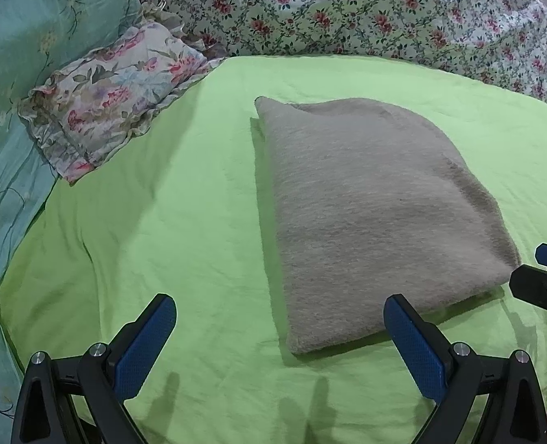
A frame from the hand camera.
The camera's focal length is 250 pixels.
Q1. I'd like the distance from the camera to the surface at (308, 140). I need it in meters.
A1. 0.236 meters

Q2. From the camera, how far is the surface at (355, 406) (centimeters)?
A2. 14.4 centimeters

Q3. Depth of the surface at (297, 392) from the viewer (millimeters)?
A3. 157 millimeters

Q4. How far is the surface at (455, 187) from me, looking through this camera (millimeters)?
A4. 204 millimeters

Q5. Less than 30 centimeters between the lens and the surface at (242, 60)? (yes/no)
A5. no

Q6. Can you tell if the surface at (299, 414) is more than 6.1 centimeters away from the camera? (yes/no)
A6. yes

